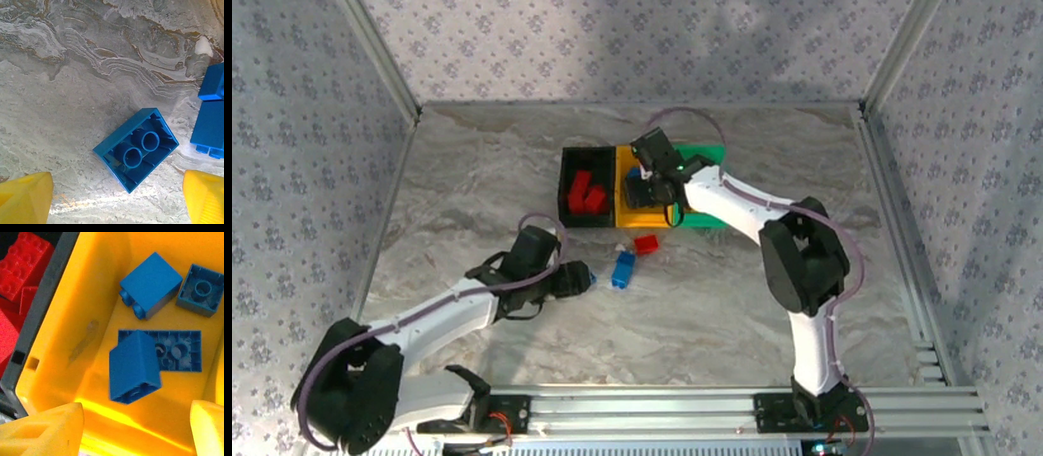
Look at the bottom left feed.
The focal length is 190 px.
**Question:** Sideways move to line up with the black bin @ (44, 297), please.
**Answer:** Approximately 5.1 cm left.

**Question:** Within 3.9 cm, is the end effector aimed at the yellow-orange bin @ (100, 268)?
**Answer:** Nope.

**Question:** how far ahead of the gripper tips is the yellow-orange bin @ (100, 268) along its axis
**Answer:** The yellow-orange bin @ (100, 268) is 6.1 cm ahead.

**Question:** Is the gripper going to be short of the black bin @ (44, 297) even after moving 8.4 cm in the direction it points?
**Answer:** Nope.

